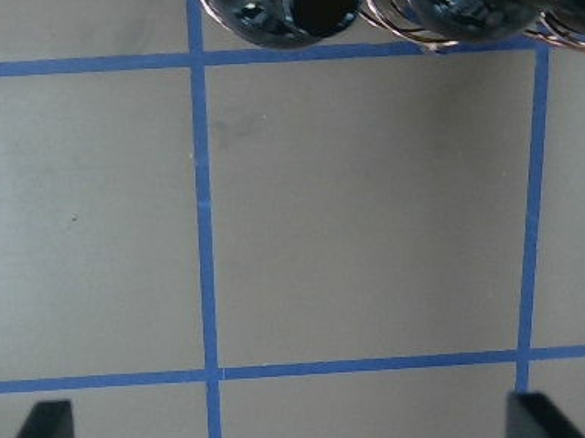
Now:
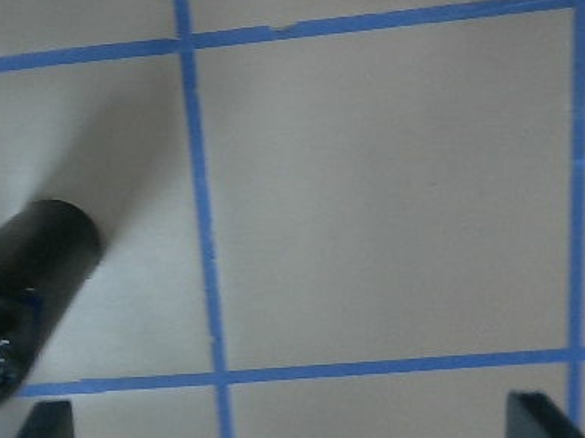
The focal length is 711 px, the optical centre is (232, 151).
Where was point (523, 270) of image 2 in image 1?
[159, 299]
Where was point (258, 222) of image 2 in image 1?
out of view
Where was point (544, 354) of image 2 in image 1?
[183, 374]
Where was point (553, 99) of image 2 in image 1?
[178, 147]
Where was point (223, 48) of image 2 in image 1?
out of view
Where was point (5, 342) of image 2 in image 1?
out of view
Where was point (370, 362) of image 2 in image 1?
[25, 380]
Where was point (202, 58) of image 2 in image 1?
out of view
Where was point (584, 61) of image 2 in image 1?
[203, 115]
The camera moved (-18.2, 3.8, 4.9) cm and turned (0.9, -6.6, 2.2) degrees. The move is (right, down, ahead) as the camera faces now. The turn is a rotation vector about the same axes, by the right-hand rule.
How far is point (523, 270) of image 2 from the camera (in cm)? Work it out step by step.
Match in image 1: (159, 299)
Lens distortion: small
Corrected for the turn = (159, 299) rotated by (-0.9, 6.6, -2.2) degrees = (247, 311)
Shift in x = 247 − 523 = -276 px
Pixels from centre = 247 − 232 = 15 px
Depth = (focal length × move right − pixels from centre × move ahead) / shift = (711 × (-18.2) − 15 × 4.9) / (-276) = (-12940.2 − 73.5) / (-276) = -13013.7 / (-276) = 47.2 cm
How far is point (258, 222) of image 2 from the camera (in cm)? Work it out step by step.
Match in image 1: out of view, so can't triangulate
Estimated depth ≈ 47.8 cm
